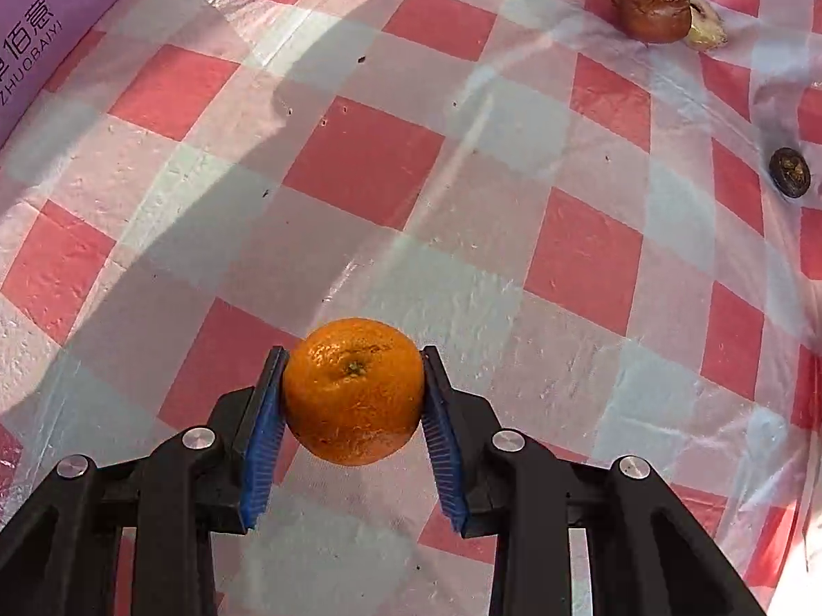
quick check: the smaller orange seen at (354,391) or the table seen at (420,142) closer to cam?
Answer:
smaller orange
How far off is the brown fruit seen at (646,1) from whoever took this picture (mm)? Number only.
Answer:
188
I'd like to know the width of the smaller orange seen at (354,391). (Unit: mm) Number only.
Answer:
34
